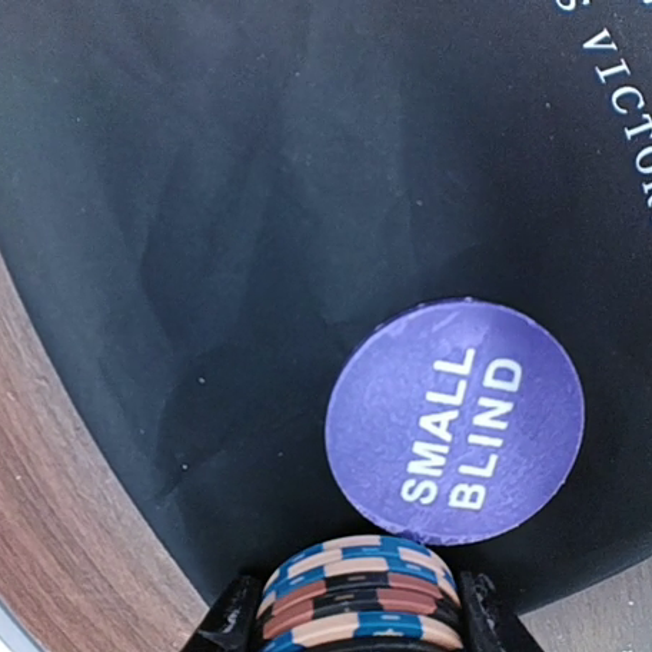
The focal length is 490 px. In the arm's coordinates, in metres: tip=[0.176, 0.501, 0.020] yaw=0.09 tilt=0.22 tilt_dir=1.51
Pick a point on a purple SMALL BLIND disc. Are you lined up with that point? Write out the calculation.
Purple SMALL BLIND disc: at (455, 422)
Spot straight below the gripper: (360, 600)
Offset right in the image ≈ 0.016 m
Offset up in the image ≈ 0.042 m
Image right, in the arm's axes = (cos(yaw), sin(yaw)) = (cos(0.09), sin(0.09)) = (0.996, 0.090)
Image up, in the arm's axes = (-sin(yaw), cos(yaw)) = (-0.090, 0.996)
Move = offset right * image right + offset up * image up = 0.016 * (0.996, 0.090) + 0.042 * (-0.090, 0.996) = (0.012, 0.043) m
Target = tip + move = (0.176, 0.501) + (0.012, 0.043) = (0.188, 0.544) m
Distance to move = sqrt(0.012^2 + 0.043^2) = 0.045 m
Lined up (within 0.02 m)? 0.045 >= 0.02, so no
